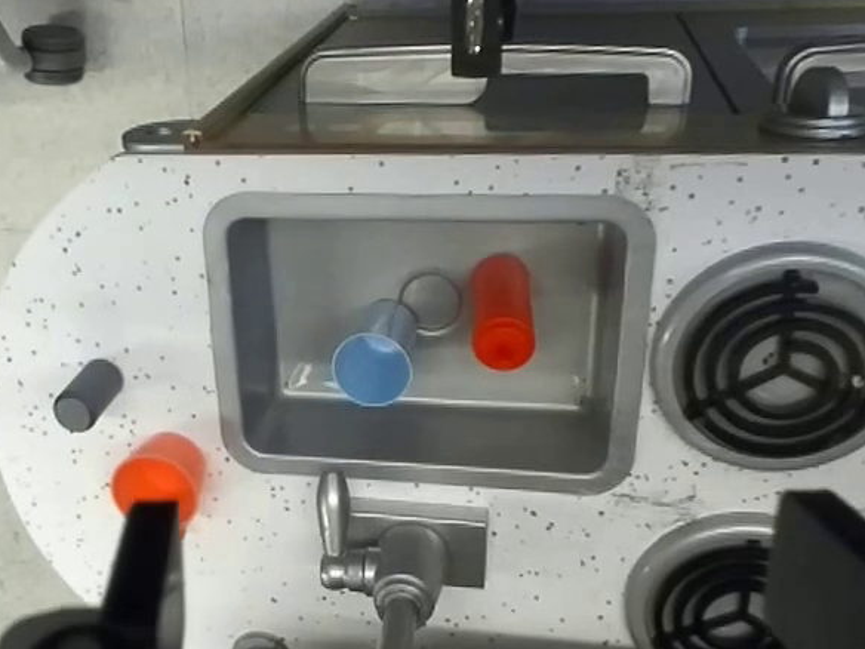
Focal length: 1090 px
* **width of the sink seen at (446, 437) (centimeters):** 16.6
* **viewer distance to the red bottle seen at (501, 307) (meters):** 0.590
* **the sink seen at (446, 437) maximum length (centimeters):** 25.6
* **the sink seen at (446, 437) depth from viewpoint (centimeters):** 66.6
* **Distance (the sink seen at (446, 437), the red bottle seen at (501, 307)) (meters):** 0.107
